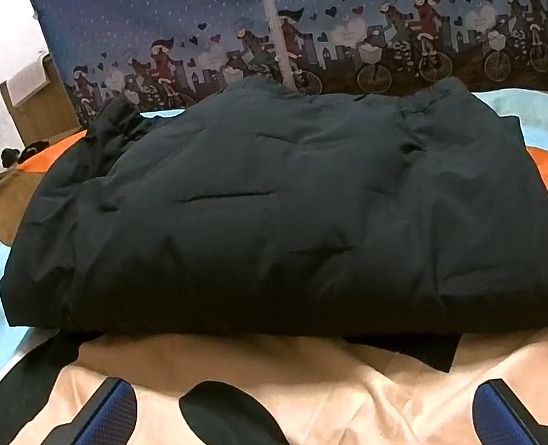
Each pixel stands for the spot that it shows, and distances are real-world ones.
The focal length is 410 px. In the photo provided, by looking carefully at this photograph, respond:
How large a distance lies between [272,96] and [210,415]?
0.965 feet

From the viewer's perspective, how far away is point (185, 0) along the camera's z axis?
3.191 ft

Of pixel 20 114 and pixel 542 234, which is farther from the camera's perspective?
pixel 20 114

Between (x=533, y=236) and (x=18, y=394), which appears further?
(x=18, y=394)

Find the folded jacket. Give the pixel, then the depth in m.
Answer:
(298, 210), 0.270 m

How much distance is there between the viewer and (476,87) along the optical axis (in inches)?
39.20

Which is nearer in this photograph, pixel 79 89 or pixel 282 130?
pixel 282 130

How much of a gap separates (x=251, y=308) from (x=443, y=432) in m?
0.152

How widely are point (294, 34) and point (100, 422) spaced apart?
1.054 m

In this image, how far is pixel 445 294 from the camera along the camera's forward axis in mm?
233

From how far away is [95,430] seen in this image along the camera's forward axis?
80 millimetres

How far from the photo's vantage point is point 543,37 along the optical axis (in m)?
0.896

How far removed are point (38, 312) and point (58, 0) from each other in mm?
1172

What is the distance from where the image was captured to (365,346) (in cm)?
27.5

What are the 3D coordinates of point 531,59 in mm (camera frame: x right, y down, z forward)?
(735, -503, 934)

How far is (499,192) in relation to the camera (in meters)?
0.258

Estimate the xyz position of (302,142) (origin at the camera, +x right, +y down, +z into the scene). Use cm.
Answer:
(2.3, -6.5, 32.5)

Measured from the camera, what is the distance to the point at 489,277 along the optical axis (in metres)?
0.229
